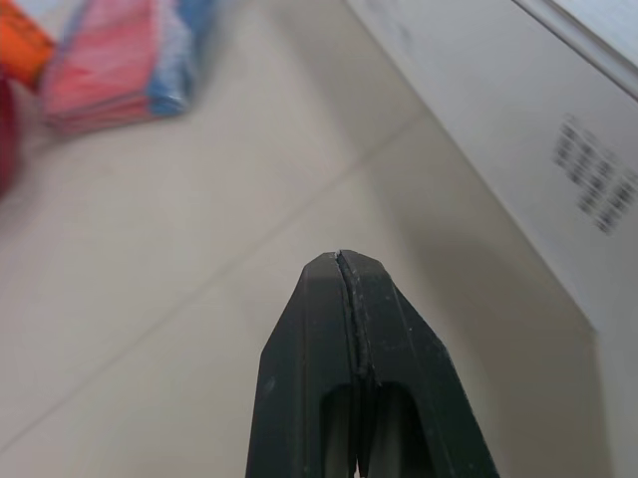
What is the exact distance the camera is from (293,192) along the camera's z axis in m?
0.208

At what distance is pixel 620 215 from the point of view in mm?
90

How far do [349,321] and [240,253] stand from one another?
0.143m

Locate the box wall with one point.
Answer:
[517,130]

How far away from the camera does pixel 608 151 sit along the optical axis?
0.085 metres

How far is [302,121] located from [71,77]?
0.184m

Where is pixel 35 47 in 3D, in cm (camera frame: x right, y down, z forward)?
(-21.0, -14.2, 28.9)

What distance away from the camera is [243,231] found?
0.683ft

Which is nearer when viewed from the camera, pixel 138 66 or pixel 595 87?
pixel 595 87

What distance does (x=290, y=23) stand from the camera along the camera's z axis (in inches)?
10.78

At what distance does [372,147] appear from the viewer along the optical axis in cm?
20.2

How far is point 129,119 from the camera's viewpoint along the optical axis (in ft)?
0.848

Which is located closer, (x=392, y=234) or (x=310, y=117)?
(x=392, y=234)

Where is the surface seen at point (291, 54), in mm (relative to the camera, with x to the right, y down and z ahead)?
(-18, -121, 258)

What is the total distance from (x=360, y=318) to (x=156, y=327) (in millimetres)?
166

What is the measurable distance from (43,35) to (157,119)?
11.7cm

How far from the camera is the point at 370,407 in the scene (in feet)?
0.196
